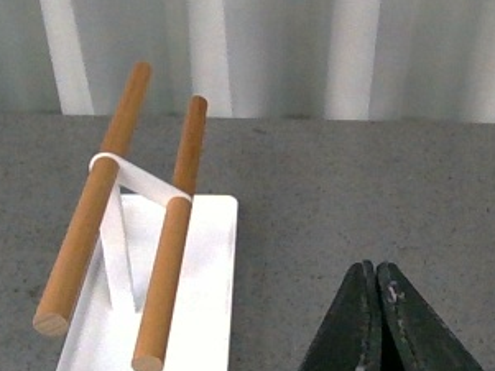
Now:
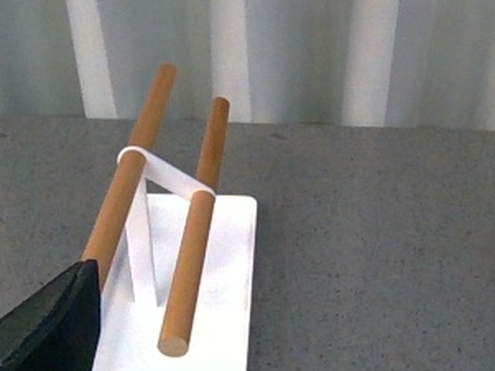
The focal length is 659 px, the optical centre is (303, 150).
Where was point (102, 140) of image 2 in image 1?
[79, 137]
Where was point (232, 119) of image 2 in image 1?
[212, 115]
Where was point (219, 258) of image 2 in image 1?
[199, 261]
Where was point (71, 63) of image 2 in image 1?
[45, 59]
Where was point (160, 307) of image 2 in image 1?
[137, 315]
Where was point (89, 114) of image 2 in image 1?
[65, 110]
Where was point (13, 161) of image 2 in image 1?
out of view
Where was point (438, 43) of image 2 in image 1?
[421, 35]
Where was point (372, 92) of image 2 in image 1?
[354, 86]
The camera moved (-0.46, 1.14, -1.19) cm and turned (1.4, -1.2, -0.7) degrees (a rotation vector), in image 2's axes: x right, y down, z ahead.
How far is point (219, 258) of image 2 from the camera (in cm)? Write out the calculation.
In image 1: (199, 261)
Lens distortion: small
Corrected for the turn = (199, 261) rotated by (-1.4, 1.2, 0.7) degrees = (211, 276)
Shift in y = 276 - 258 = 18 px
Pixels from centre = 276 - 150 = 126 px
Depth = (focal length × move down - pixels from centre × move ahead) / shift = (659 × 1.14 - 126 × (-1.19)) / 18 = (751.26 - (-149.94)) / 18 = 901.2 / 18 = 50.1 cm
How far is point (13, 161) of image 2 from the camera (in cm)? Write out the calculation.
In image 1: out of view, so can't triangulate
Estimated depth ≈ 62.4 cm
